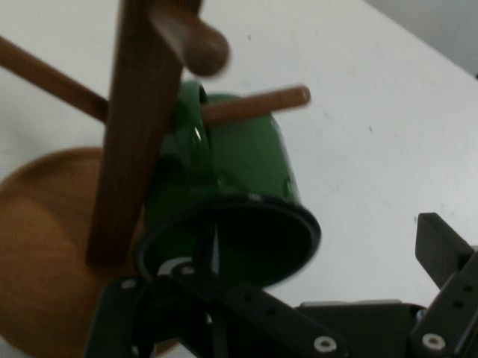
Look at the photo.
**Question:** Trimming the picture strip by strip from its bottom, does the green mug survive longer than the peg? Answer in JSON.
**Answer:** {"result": "no"}

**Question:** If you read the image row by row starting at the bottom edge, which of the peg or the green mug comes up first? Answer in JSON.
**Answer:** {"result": "the green mug"}

